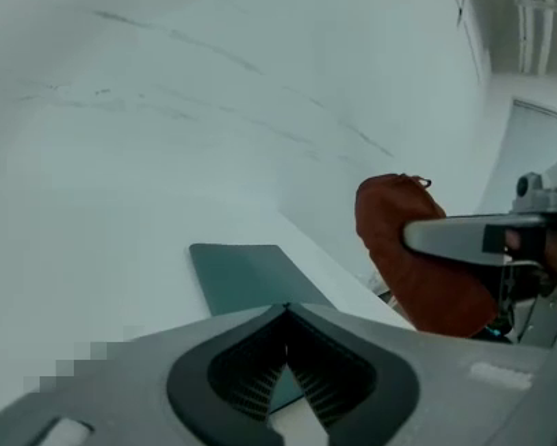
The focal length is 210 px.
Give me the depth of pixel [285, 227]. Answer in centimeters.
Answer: Around 48.6 centimeters
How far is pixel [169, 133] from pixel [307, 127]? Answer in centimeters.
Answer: Around 33.8 centimeters
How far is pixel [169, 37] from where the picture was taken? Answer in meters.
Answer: Around 0.263 meters
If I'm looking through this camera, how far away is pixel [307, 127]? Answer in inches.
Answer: Around 20.0 inches
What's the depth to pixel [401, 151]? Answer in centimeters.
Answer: Around 80.8 centimeters
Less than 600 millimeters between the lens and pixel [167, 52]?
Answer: Yes
